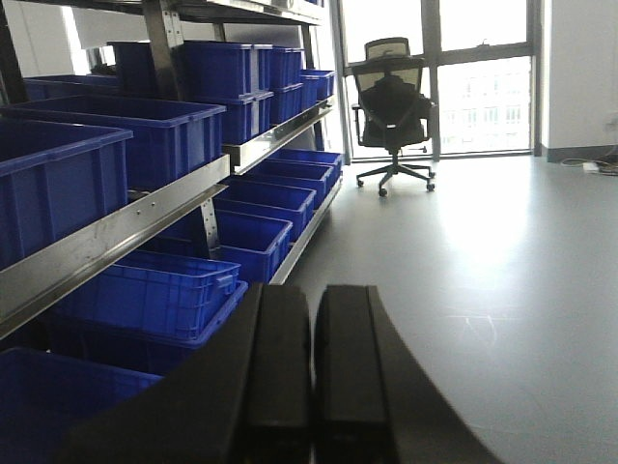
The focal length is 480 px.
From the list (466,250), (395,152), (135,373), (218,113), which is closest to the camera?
(135,373)

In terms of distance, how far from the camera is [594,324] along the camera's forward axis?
170.3 cm

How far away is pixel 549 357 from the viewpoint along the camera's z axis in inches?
61.31

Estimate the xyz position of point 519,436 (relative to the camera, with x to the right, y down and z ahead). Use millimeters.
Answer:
(583, 598, 1267)

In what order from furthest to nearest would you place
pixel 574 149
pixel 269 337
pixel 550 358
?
pixel 574 149 > pixel 550 358 > pixel 269 337

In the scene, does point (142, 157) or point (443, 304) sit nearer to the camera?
point (142, 157)

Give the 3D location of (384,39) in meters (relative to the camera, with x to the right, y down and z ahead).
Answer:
(0.594, -1.180, 3.317)

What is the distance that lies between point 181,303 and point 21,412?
45.8 cm

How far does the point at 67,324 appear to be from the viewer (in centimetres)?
126.7

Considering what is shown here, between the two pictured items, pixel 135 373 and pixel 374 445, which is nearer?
pixel 374 445

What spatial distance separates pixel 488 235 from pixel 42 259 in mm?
2310

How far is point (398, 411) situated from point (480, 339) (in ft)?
5.86

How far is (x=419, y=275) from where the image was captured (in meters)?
2.22

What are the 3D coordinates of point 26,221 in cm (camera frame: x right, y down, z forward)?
(-41.0, 1.8, 72.4)

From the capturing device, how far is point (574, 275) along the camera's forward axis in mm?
2057

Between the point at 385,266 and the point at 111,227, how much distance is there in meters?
1.65

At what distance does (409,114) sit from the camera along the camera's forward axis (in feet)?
10.88

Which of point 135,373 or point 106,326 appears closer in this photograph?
point 135,373

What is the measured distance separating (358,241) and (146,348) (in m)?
1.66

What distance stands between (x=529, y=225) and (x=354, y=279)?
43.37 inches

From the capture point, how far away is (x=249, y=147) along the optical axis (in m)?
1.66

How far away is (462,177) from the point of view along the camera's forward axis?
3718 millimetres

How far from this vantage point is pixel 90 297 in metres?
1.25
